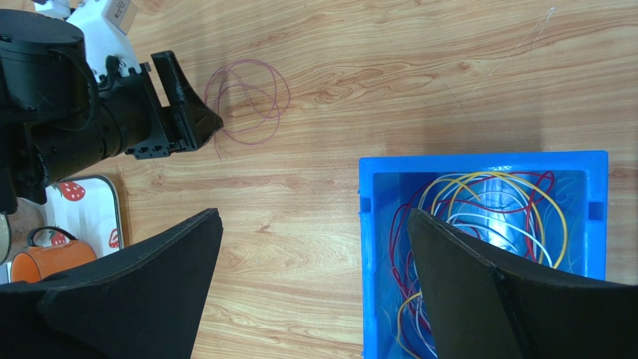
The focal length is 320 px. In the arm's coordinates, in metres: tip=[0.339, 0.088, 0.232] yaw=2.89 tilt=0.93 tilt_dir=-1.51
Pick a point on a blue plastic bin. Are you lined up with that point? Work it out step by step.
Blue plastic bin: pixel (384, 170)
Going straight down, the gripper lands at: (368, 198)
Offset right in the image ≈ 0.013 m
Offset up in the image ≈ 0.021 m
Image right, in the arm's axes = (cos(yaw), sin(yaw)) = (cos(2.89), sin(2.89)) = (-0.969, 0.249)
Image up, in the arm's axes = (-sin(yaw), cos(yaw)) = (-0.249, -0.969)
Move = offset right × image right + offset up × image up = 0.013 × (-0.969, 0.249) + 0.021 × (-0.249, -0.969) = (-0.018, -0.017) m
New position = tip + move = (0.339, 0.088) + (-0.018, -0.017) = (0.321, 0.071) m
Distance to move = √((-0.018)² + (-0.017)²) = 0.025 m
Lined up (within 0.02 m)? 0.025 ≥ 0.02, so no
